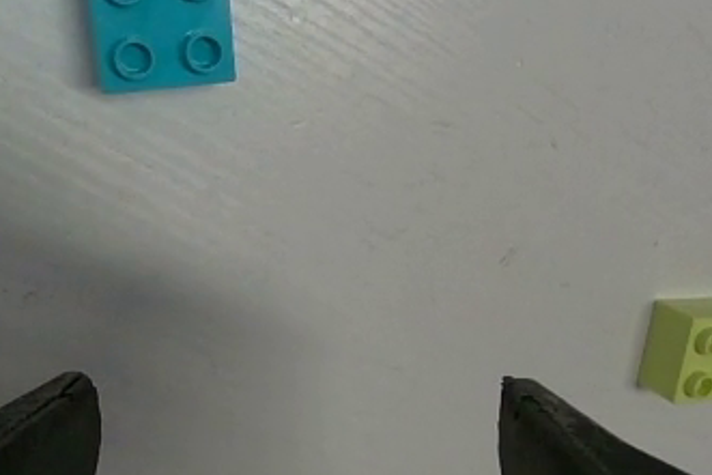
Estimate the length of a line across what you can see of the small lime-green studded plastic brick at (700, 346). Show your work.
True size ≈ 3.5 cm
Endpoints: (700, 299), (700, 400)
Size in pixels = 400 − 299 = 101 px
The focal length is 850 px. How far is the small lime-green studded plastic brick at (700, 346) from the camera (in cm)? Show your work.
Distance from the camera = focal length × true size / size in pixels = 850 × 3.5 / 101 = 29.5 cm
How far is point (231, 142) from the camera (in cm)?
22.6
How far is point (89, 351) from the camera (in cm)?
23.2
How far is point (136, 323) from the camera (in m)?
0.23
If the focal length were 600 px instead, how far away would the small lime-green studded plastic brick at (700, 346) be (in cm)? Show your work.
Distance from the camera = focal length × true size / size in pixels = 600 × 3.5 / 101 = 20.8 cm
